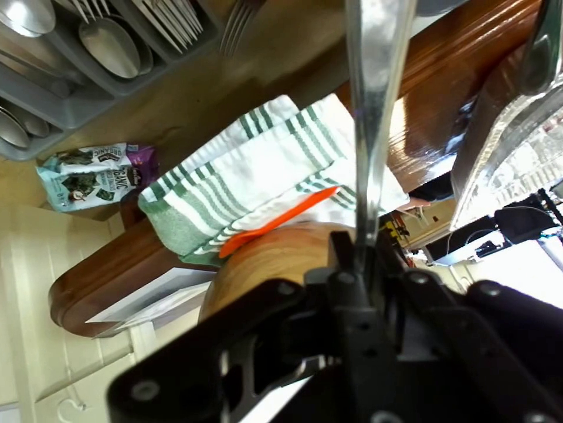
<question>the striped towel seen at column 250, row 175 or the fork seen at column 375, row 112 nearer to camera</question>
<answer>The fork</answer>
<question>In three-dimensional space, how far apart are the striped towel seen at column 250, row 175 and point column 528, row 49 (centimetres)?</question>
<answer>24.6 cm</answer>
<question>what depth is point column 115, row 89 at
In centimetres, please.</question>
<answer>40.2 cm</answer>
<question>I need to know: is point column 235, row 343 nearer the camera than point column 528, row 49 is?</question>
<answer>Yep</answer>
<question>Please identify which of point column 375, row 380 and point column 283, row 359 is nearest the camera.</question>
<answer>Point column 375, row 380</answer>
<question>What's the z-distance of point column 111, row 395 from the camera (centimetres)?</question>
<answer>8.1 cm</answer>
